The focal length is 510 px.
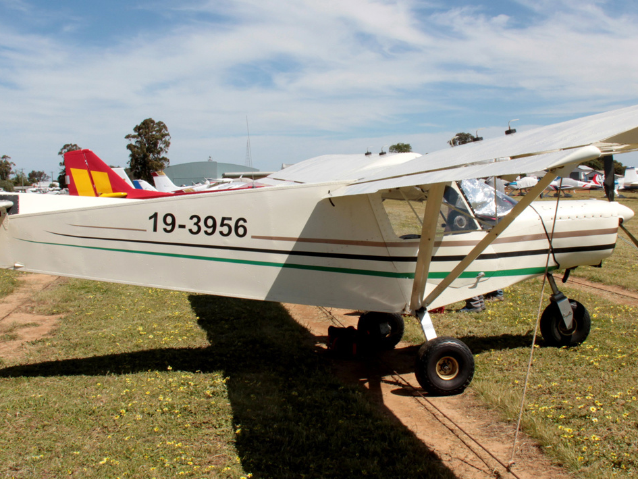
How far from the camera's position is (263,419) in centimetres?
468

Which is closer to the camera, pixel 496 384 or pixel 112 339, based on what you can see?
pixel 496 384

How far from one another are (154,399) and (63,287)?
281 inches

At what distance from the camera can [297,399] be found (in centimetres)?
514

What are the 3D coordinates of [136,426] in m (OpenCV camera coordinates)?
(-1.60, 1.65, 4.57)

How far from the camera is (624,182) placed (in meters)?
46.7

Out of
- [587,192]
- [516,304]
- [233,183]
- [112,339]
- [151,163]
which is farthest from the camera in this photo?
[151,163]

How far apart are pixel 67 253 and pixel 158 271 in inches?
39.7

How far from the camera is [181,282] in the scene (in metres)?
5.56

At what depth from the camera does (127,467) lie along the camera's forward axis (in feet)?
12.9

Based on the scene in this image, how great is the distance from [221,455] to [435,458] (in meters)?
1.69

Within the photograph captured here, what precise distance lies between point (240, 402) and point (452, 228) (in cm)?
290

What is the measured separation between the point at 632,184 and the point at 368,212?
4796 centimetres

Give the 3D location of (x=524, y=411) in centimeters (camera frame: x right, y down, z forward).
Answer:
(191, 159, 464)

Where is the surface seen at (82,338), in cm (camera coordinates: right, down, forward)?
(-331, 138, 730)

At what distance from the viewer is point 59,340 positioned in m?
7.21

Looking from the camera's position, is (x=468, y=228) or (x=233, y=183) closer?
(x=468, y=228)

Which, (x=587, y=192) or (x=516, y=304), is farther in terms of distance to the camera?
(x=587, y=192)

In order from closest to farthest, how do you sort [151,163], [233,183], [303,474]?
[303,474] → [233,183] → [151,163]

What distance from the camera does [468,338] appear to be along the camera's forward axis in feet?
22.4

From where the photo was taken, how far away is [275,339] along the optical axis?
23.6ft

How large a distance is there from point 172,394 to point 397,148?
46.0 metres

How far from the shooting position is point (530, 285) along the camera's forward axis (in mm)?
10088
